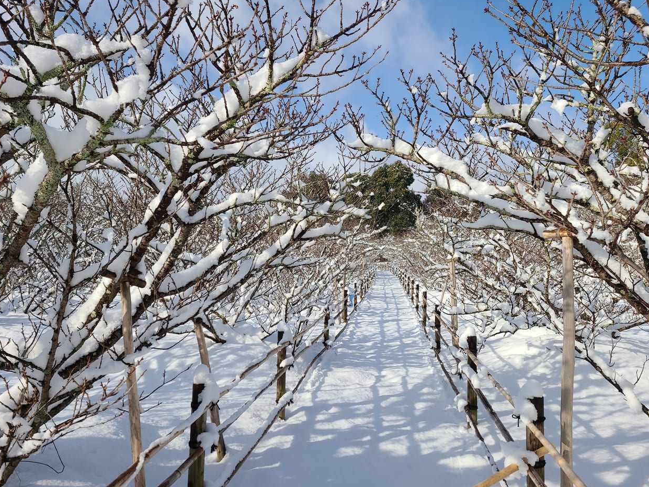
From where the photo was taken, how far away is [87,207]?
8.48 metres

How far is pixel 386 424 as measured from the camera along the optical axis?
16.0 feet

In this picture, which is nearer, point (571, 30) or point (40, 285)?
point (571, 30)

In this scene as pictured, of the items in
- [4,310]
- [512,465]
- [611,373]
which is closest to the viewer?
[512,465]

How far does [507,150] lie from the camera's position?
142 inches

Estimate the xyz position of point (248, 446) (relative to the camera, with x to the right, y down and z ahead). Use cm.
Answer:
(-80, 216, 383)

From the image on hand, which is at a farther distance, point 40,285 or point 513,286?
point 40,285

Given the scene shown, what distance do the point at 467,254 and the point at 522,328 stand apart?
145 inches

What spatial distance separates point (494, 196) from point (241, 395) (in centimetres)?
468

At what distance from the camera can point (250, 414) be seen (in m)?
5.09

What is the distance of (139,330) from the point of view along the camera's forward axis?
3.35 meters

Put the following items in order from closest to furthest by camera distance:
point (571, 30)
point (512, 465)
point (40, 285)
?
point (512, 465), point (571, 30), point (40, 285)

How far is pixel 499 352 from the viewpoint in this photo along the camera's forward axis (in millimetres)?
7637

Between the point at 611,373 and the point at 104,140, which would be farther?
the point at 611,373

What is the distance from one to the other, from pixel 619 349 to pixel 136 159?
319 inches

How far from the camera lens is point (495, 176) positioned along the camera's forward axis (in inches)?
166

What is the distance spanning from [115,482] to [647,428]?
5567 millimetres

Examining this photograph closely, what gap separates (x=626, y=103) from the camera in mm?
2613

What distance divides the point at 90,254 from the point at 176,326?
8.23 metres

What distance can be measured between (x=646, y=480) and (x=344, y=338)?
739 cm

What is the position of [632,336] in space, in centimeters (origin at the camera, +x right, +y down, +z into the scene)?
(763, 231, 887)

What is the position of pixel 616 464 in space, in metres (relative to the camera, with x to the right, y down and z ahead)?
(2.99, 2.26, 3.66)

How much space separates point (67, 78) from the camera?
65.4 inches
